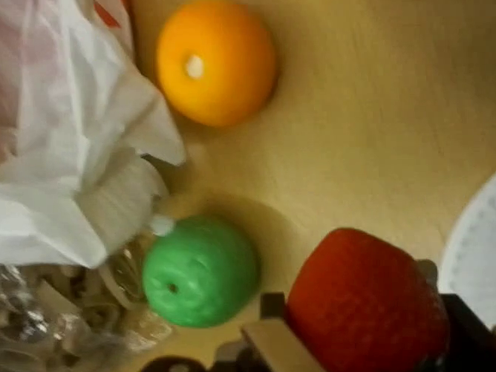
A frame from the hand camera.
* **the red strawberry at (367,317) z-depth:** 12.7 cm
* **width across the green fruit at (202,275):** 7.9 cm
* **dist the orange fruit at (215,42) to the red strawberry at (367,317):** 23.7 cm
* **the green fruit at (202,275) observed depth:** 35.4 cm
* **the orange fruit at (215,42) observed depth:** 31.5 cm
